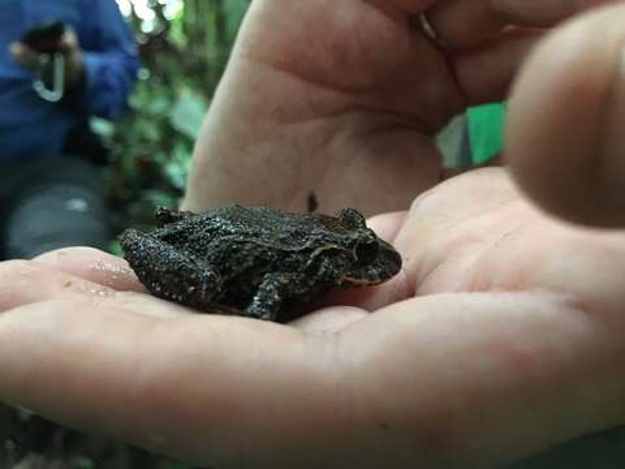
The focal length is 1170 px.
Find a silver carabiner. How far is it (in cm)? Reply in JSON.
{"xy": [56, 78], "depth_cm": 163.7}
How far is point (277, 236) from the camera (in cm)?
98.7
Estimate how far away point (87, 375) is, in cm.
69.4
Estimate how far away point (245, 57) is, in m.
1.20
